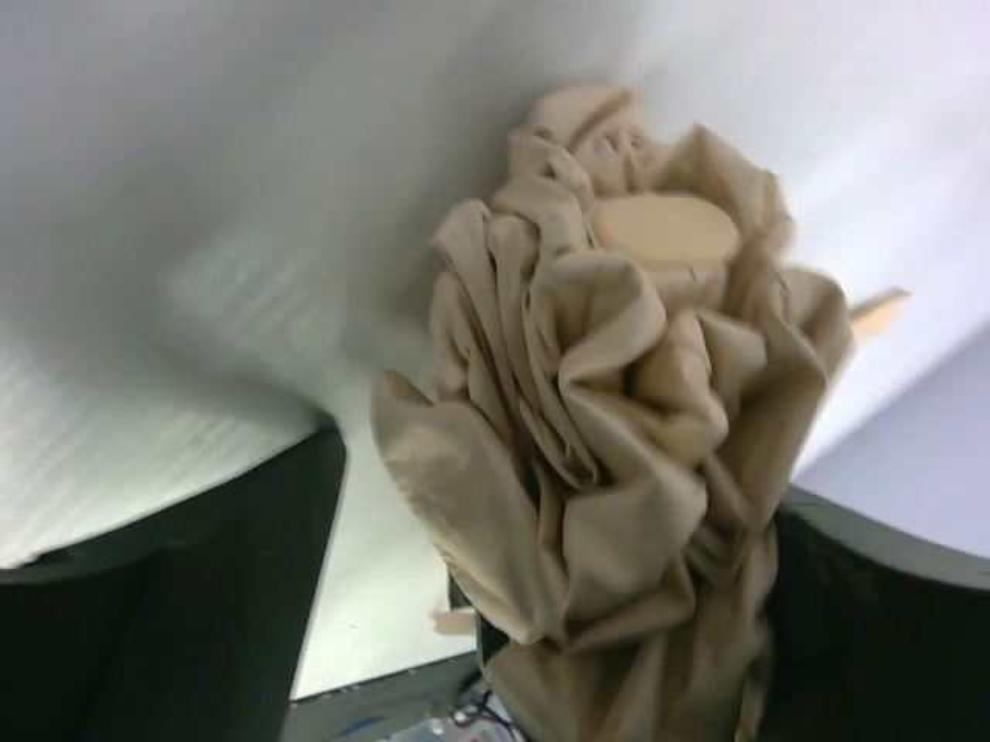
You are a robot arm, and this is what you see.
### If your eyes travel up the frame, which of the umbrella at [619, 402] or the flat tan end cap at [667, 229] is the final one they meet?
the flat tan end cap

### After a top-bottom mirror of this image, would the flat tan end cap at [667, 229] sit in the left or right half?
right

